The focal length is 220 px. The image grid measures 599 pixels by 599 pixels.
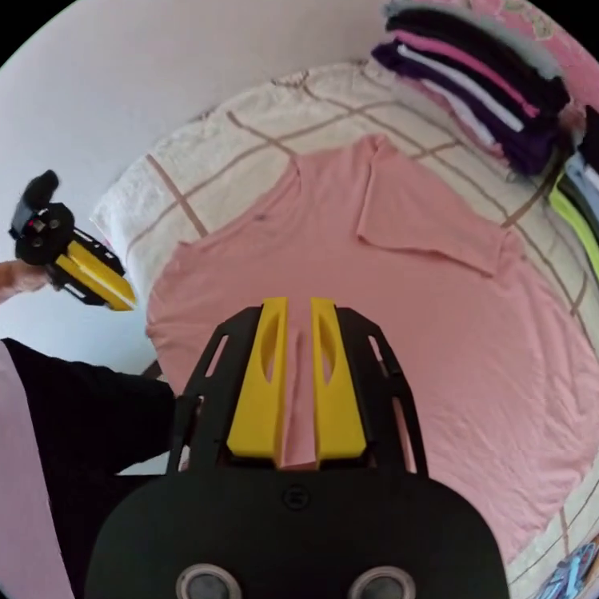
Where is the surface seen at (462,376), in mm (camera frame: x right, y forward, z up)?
(167, 183, -73)

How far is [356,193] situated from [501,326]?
24.2cm

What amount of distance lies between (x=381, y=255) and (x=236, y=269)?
17.0 cm

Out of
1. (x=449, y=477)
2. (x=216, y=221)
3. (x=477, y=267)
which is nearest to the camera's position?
(x=449, y=477)

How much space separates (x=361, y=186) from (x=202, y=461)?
0.322 metres

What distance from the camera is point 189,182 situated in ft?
1.094

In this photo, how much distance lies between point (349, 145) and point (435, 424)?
0.398 meters

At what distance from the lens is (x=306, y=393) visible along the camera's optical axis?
199 millimetres

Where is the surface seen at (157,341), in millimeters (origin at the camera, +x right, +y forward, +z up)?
(-178, 245, -47)

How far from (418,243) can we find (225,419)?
0.251 meters

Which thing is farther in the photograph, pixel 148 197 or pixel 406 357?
pixel 148 197

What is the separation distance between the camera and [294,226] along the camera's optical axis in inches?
10.77

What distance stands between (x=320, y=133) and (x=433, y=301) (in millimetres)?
331

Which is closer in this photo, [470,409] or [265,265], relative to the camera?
[470,409]

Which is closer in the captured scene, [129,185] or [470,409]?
[470,409]

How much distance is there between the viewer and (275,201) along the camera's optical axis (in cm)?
29.3

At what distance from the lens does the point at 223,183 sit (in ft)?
1.056

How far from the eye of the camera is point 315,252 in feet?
0.840

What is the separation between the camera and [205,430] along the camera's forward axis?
0.189 feet

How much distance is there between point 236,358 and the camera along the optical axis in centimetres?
8.2

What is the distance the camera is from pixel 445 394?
7.07 inches

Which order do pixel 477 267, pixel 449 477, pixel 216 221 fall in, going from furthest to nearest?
1. pixel 216 221
2. pixel 477 267
3. pixel 449 477

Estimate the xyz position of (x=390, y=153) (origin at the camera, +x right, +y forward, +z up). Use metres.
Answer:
(0.136, 0.291, 0.228)
